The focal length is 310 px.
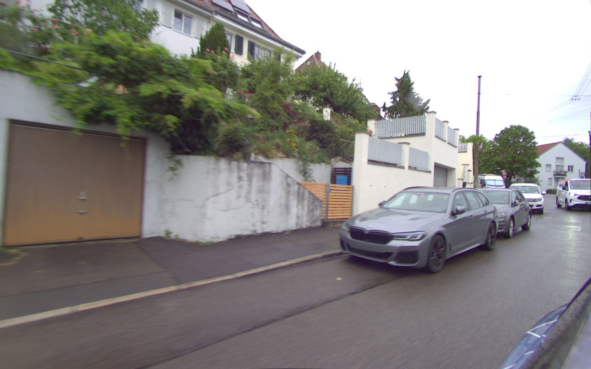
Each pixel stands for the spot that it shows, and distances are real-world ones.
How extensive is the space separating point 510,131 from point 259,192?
222 feet

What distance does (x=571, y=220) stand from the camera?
42.8 ft

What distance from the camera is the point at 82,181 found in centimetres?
648

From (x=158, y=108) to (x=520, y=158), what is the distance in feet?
237

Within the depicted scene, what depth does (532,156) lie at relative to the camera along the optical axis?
5836 cm

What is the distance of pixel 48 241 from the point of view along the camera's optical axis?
6.06 meters

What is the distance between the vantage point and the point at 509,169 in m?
58.1

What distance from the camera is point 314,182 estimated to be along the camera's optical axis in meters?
10.9

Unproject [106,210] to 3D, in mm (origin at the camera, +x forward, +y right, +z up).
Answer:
(6747, -4087, -630)

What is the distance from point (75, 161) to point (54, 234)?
4.83ft

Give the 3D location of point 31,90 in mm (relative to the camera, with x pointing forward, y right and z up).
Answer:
(5823, -4961, 1652)

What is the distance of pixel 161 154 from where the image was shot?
750 cm

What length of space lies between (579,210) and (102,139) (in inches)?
933

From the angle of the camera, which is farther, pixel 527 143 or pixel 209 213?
pixel 527 143

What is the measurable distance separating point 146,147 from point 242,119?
3827mm

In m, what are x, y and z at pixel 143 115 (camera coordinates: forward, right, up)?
(6.79, -3.28, 1.41)

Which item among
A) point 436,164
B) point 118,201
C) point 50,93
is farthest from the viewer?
point 436,164

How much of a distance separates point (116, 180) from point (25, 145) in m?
1.66

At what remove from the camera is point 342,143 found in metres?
11.3

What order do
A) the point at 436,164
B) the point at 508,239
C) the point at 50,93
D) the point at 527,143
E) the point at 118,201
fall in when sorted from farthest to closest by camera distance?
the point at 527,143 > the point at 436,164 > the point at 508,239 > the point at 118,201 > the point at 50,93

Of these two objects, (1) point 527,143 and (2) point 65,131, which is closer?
(2) point 65,131

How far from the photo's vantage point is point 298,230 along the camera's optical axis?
8.65 meters

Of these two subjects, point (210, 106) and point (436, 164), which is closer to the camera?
point (210, 106)
